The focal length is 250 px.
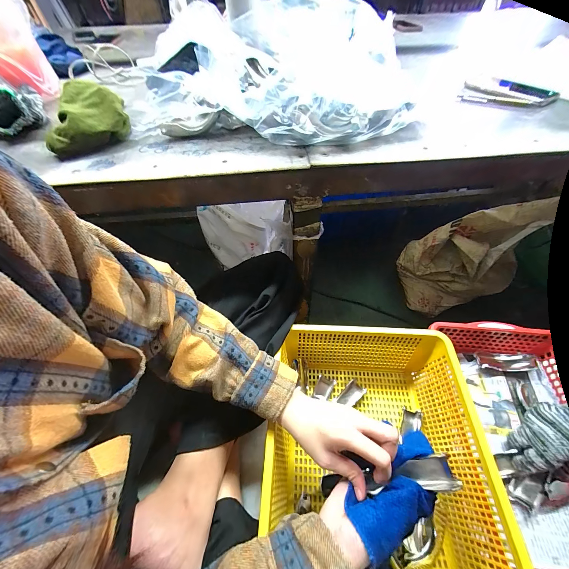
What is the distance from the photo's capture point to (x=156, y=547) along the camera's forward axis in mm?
300

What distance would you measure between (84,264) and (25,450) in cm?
14.8

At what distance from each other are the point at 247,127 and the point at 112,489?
0.50m

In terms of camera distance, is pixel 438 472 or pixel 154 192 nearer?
pixel 438 472

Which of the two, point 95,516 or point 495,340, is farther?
point 495,340

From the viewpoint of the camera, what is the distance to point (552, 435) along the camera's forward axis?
387 mm

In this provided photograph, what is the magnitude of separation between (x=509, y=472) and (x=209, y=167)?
694mm

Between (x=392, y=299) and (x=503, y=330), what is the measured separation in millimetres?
983

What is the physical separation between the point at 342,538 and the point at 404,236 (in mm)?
1220

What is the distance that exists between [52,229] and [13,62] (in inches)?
22.95

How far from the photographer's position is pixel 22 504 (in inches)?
7.14

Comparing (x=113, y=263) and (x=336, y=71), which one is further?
(x=336, y=71)

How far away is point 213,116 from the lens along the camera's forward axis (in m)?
0.40

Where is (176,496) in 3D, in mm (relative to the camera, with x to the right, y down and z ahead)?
(-145, 285, 331)

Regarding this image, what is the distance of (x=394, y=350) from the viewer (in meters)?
0.48

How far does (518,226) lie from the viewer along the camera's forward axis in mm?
940

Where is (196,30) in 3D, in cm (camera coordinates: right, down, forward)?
(-28.3, -81.4, 78.8)

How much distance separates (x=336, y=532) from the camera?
0.26 m

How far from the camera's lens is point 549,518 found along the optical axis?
388 millimetres

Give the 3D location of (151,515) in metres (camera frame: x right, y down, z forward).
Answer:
(-0.171, 0.298, 0.317)

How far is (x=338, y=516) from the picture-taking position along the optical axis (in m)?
0.27

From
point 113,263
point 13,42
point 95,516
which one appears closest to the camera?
point 95,516

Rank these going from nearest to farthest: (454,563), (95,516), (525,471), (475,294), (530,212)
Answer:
(95,516) < (454,563) < (525,471) < (530,212) < (475,294)
